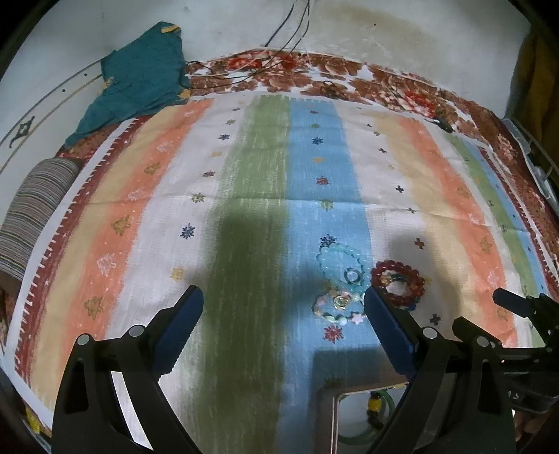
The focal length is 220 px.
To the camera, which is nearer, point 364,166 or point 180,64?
point 364,166

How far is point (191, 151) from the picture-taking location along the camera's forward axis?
0.369m

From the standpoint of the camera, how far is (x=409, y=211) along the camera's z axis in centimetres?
30.5

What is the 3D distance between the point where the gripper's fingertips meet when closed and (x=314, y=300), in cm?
11.4

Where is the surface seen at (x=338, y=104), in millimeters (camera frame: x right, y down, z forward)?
(153, -353, 515)

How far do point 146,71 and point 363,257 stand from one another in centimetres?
87.6

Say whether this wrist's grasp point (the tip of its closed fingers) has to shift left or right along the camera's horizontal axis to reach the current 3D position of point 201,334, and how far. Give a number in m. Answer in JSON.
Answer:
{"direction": "left", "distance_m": 0.086}

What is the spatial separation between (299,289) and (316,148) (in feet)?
0.890

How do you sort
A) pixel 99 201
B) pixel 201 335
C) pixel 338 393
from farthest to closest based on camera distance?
pixel 99 201 → pixel 201 335 → pixel 338 393

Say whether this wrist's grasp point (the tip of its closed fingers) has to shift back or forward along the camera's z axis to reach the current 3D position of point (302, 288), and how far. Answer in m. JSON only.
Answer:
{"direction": "forward", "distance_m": 0.106}

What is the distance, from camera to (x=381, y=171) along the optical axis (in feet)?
1.176

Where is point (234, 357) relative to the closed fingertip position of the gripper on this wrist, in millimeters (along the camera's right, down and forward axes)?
(-49, 93, 56)

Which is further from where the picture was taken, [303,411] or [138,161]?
[138,161]

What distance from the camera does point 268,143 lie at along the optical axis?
0.386 m

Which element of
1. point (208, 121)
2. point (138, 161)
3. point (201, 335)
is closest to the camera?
point (201, 335)

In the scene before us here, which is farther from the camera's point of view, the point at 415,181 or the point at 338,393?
the point at 415,181

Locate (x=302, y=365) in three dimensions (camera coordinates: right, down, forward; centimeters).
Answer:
(1.9, 13.7, 18.7)

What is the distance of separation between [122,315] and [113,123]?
61.5cm

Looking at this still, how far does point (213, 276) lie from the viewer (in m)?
0.238

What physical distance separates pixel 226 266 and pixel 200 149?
25.2cm

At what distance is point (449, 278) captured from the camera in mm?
242

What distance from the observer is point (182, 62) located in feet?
1.946

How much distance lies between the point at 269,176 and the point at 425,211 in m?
0.271

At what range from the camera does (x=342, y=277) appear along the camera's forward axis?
24.6cm

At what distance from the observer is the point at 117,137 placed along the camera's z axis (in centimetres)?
42.3

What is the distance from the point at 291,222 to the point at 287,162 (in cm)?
12.8

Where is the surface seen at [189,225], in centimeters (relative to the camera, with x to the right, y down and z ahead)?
(-12.8, -0.8, 27.4)
